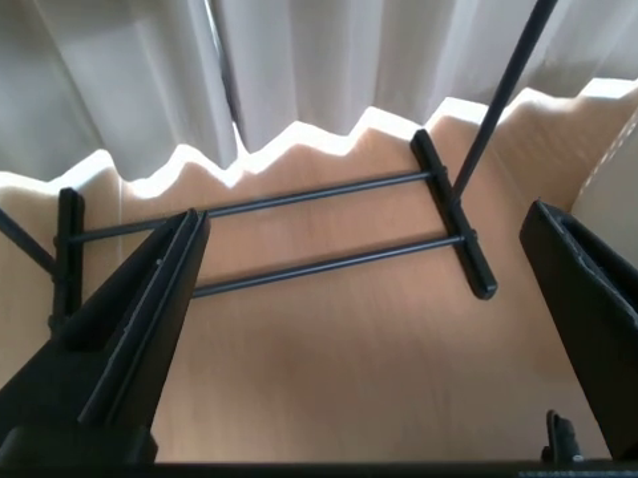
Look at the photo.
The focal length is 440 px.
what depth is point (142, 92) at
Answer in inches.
Somewhere near 31.3 inches.

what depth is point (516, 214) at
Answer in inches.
Somewhere near 36.0 inches.

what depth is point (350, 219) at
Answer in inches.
Somewhere near 35.5 inches.

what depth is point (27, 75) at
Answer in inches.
Somewhere near 28.6 inches.

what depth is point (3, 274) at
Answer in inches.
Somewhere near 33.4 inches.

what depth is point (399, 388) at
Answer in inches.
Somewhere near 28.7 inches.

